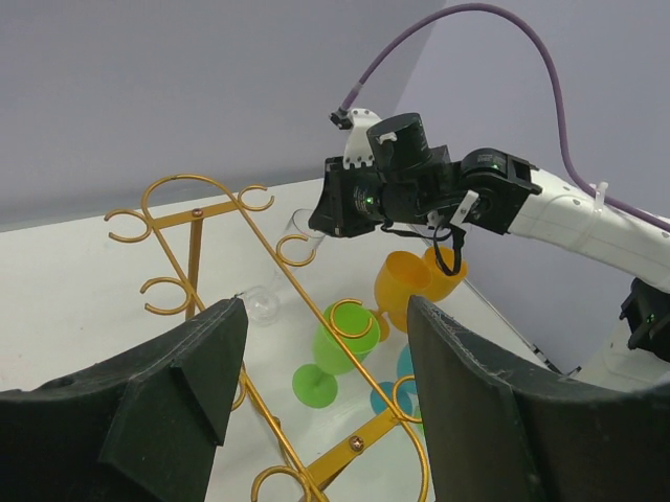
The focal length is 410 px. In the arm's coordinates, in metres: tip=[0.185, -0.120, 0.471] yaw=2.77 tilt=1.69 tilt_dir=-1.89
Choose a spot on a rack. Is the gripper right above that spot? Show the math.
Rack: at (315, 476)
Where the gripper would land: below the image
Gap right in the image ≈ 0.044 m
Gap up in the image ≈ -0.009 m (measured parallel to the ground, though from here the point appears above the landing spot)
Image right, in the arm's axes = (cos(yaw), sin(yaw)) = (cos(2.77), sin(2.77)) = (-0.932, 0.363)
Image up, in the arm's axes = (-sin(yaw), cos(yaw)) = (-0.363, -0.932)
Move = gap right * image right + gap up * image up = 0.044 * (-0.932, 0.363) + (-0.009) * (-0.363, -0.932) = (-0.038, 0.024) m
Target = tip + move = (0.185, -0.120) + (-0.038, 0.024) = (0.147, -0.096) m
Length of the move = sqrt((-0.038)^2 + 0.024^2) = 0.045 m
Lined up (within 0.02 m)? 0.045 >= 0.02, so no
